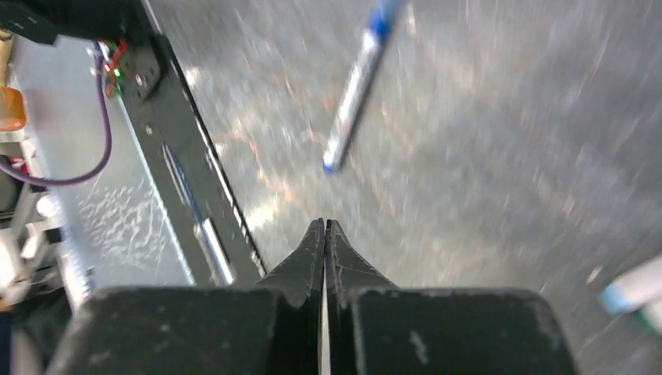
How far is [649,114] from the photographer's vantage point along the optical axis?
0.143 metres

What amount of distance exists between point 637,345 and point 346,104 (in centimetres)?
19.4

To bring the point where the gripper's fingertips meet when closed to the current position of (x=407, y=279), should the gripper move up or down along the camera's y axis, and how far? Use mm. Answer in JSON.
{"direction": "down", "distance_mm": 43}

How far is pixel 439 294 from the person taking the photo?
3.4 centimetres

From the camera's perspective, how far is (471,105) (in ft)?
0.604

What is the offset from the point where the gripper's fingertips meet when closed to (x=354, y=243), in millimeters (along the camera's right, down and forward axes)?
(19, 23, 94)

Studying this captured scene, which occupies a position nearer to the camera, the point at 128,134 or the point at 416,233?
the point at 416,233

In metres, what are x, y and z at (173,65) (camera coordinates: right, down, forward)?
(-0.160, -0.127, 0.346)

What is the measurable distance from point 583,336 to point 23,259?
3.290 ft

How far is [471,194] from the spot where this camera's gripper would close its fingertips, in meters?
0.093

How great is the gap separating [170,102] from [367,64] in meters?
0.242

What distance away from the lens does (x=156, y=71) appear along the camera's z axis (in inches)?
13.80

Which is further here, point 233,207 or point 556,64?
point 233,207

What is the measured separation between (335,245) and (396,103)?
129mm

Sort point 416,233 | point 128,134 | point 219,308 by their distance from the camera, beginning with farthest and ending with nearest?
point 128,134, point 416,233, point 219,308

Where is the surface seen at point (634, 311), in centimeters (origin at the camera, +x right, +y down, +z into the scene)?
(14.1, 5.7, 15.5)

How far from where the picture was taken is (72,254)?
614 mm

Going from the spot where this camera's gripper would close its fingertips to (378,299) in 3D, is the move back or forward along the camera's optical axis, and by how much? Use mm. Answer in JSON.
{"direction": "back", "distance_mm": 116}

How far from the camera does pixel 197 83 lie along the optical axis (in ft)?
1.076

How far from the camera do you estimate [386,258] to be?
0.230m

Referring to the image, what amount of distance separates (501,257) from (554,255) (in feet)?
0.082

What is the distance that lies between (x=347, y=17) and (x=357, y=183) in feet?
0.363

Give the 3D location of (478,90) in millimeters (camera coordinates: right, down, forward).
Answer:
(81, -53, 181)

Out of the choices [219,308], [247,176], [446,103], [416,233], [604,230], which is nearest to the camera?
[219,308]

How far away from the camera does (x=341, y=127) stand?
0.225 m

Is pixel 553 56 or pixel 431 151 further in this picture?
pixel 431 151

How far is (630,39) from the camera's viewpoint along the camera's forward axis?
0.143 metres
